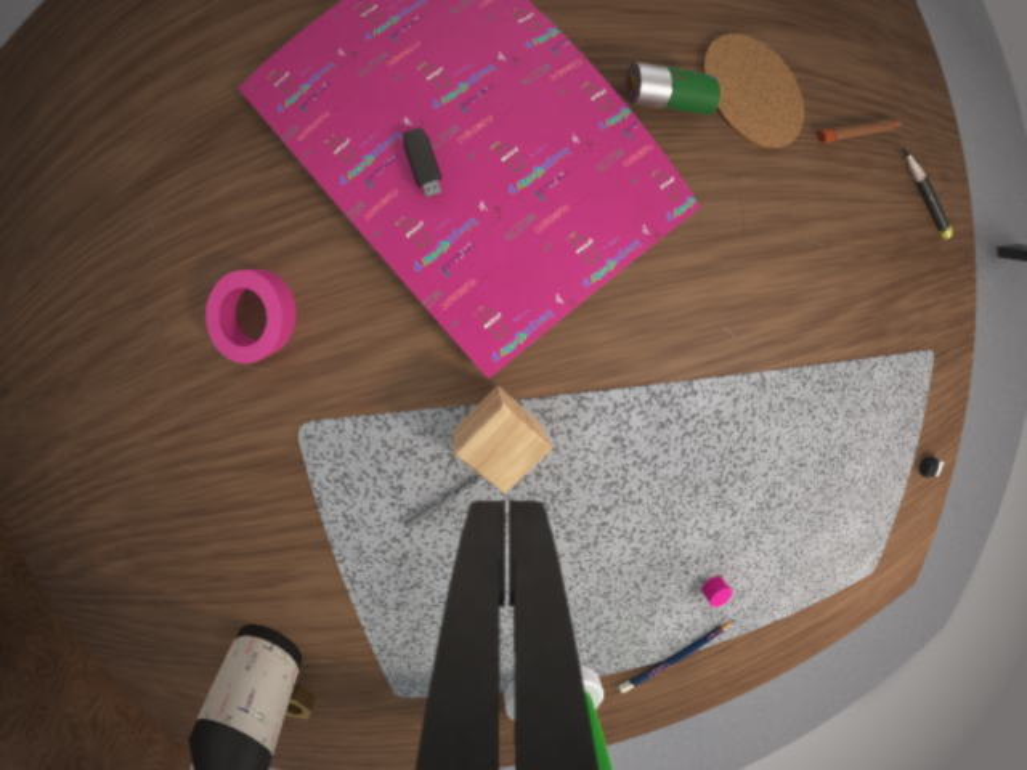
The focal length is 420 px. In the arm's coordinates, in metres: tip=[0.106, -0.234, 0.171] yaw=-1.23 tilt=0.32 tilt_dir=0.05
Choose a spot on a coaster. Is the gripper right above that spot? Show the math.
Coaster: at (755, 90)
Spot straight below the gripper: (484, 372)
Gap right in the picture ≈ 0.172 m
Gap up in the picture ≈ 0.189 m
Picture right, in the arm's axes = (cos(yaw), sin(yaw)) = (cos(-1.23), sin(-1.23)) = (0.334, -0.942)
Picture up, in the arm's axes = (-sin(yaw), cos(yaw)) = (0.942, 0.334)
Move = gap right × picture right + gap up × picture up = 0.172 × (0.334, -0.942) + 0.189 × (0.942, 0.334) = (0.235, -0.099) m
Goal = tip + move = (0.106, -0.234) + (0.235, -0.099) = (0.341, -0.333) m
Length of the move = √(0.235² + (-0.099)²) = 0.255 m
Lined up (within 0.02 m)? 0.255 ≥ 0.02, so no
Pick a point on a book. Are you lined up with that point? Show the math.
Book: at (498, 148)
Spot straight below the gripper: (484, 372)
Gap right in the picture ≈ 0.006 m
Gap up in the picture ≈ 0.120 m
Picture right, in the arm's axes = (cos(yaw), sin(yaw)) = (cos(-1.23), sin(-1.23)) = (0.334, -0.942)
Picture up, in the arm's axes = (-sin(yaw), cos(yaw)) = (0.942, 0.334)
Move = gap right × picture right + gap up × picture up = 0.006 × (0.334, -0.942) + 0.120 × (0.942, 0.334) = (0.115, 0.034) m
Goal = tip + move = (0.106, -0.234) + (0.115, 0.034) = (0.221, -0.200) m
Length of the move = √(0.115² + 0.034²) = 0.120 m
Lined up (within 0.02 m)? 0.120 ≥ 0.02, so no
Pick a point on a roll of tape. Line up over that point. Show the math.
Roll of tape: at (227, 315)
Spot straight below the gripper: (484, 372)
Gap right in the picture ≈ -0.148 m
Gap up in the picture ≈ 0.040 m
Picture right, in the arm's axes = (cos(yaw), sin(yaw)) = (cos(-1.23), sin(-1.23)) = (0.334, -0.942)
Picture up, in the arm's axes = (-sin(yaw), cos(yaw)) = (0.942, 0.334)
Move = gap right × picture right + gap up × picture up = -0.148 × (0.334, -0.942) + 0.040 × (0.942, 0.334) = (-0.012, 0.153) m
Goal = tip + move = (0.106, -0.234) + (-0.012, 0.153) = (0.094, -0.081) m
Length of the move = √((-0.012)² + 0.153²) = 0.153 m
Lined up already (within 0.02 m)? 0.153 ≥ 0.02, so no
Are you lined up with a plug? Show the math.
Plug: at (422, 161)
Spot straight below the gripper: (484, 372)
Gap right in the picture ≈ -0.030 m
Gap up in the picture ≈ 0.112 m
Picture right, in the arm's axes = (cos(yaw), sin(yaw)) = (cos(-1.23), sin(-1.23)) = (0.334, -0.942)
Picture up, in the arm's axes = (-sin(yaw), cos(yaw)) = (0.942, 0.334)
Move = gap right × picture right + gap up × picture up = -0.030 × (0.334, -0.942) + 0.112 × (0.942, 0.334) = (0.095, 0.066) m
Goal = tip + move = (0.106, -0.234) + (0.095, 0.066) = (0.201, -0.168) m
Length of the move = √(0.095² + 0.066²) = 0.116 m
Lined up (within 0.02 m)? 0.116 ≥ 0.02, so no
